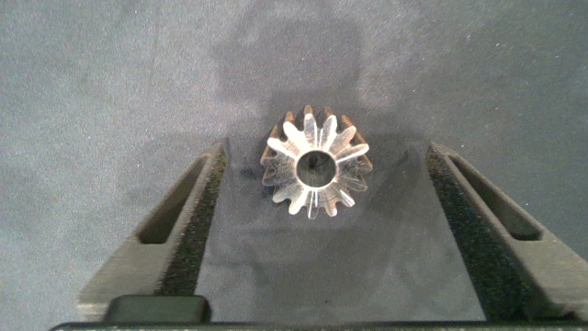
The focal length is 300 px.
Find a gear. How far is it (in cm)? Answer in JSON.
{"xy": [315, 161], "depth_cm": 12.1}
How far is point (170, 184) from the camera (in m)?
0.142
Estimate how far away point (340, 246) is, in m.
0.152
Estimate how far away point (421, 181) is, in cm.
13.9
